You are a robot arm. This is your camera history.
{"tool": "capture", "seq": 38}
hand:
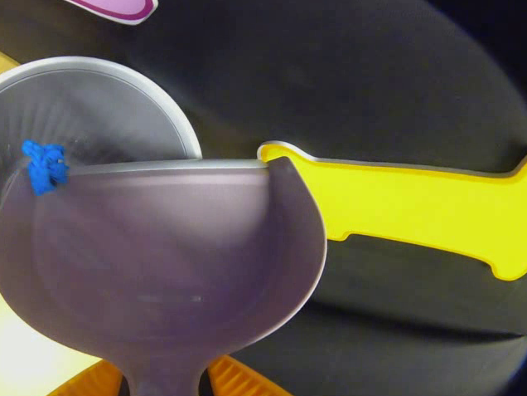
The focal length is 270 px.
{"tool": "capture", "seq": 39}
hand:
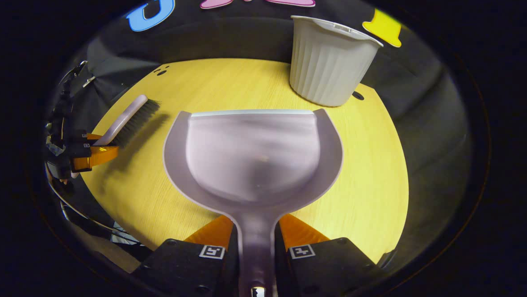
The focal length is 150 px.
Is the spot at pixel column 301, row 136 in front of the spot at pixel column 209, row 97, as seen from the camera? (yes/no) Yes
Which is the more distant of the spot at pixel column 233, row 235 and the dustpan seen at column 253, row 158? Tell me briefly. The dustpan seen at column 253, row 158 is the farther one.
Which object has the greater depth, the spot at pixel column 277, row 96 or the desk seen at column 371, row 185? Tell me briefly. The farther one is the spot at pixel column 277, row 96.
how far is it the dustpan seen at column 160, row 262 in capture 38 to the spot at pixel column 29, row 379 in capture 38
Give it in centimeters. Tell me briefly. Roughly 34.9 cm in a straight line.
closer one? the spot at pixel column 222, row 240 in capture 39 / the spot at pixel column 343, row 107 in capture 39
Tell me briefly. The spot at pixel column 222, row 240 in capture 39 is nearer the lens.
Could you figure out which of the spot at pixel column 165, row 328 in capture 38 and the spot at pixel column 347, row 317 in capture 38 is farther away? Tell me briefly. My answer is the spot at pixel column 347, row 317 in capture 38.
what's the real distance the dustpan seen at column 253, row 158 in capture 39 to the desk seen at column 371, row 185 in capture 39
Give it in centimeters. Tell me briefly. Roughly 20.6 cm.
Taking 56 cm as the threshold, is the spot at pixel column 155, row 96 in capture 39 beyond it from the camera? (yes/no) No
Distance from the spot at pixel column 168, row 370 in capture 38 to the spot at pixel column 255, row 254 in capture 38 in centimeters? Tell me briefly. approx 10.7 cm
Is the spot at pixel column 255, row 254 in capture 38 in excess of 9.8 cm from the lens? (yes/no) Yes
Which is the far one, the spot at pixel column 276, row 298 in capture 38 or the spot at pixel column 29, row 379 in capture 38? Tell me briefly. My answer is the spot at pixel column 29, row 379 in capture 38.
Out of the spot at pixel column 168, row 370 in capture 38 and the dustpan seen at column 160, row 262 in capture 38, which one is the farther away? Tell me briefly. It would be the dustpan seen at column 160, row 262 in capture 38.
